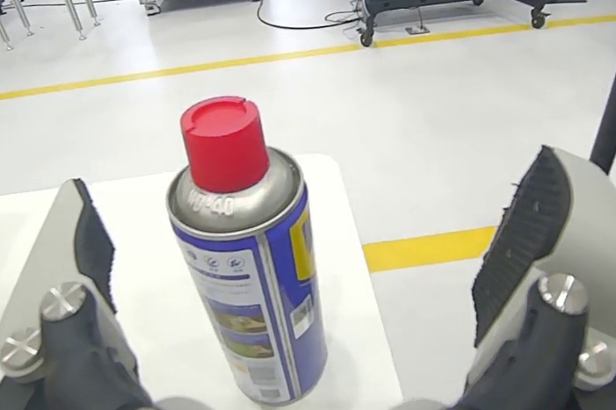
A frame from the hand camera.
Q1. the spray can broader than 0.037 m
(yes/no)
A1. yes

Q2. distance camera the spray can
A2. 0.177 m

